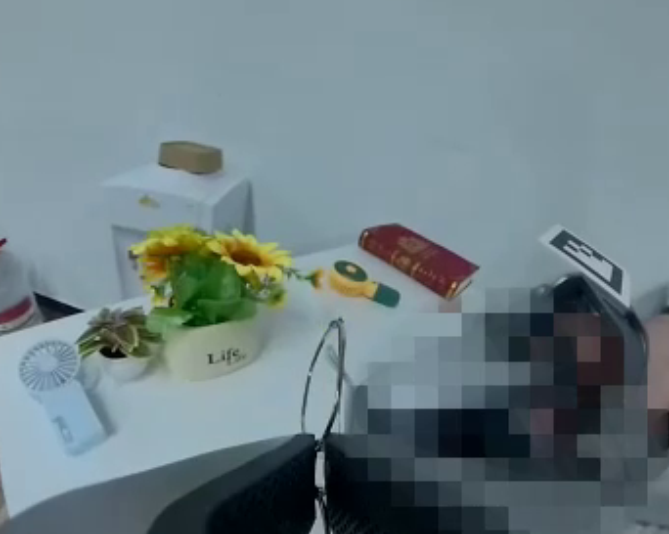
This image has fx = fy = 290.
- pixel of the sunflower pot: x=210, y=311
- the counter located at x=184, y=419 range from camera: 0.27 meters
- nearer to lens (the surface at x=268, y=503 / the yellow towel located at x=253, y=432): Not in this picture
